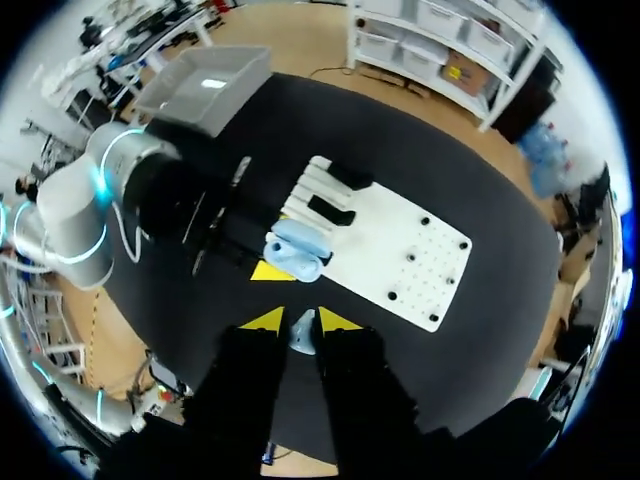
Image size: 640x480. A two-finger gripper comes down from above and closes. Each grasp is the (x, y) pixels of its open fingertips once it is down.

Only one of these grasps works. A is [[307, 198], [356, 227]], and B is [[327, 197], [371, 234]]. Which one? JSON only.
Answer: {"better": "A", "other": "slips"}

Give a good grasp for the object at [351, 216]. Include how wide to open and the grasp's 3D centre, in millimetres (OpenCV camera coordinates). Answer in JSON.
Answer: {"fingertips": [[323, 227], [337, 201]], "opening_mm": 42, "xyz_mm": [32, -26, 293]}

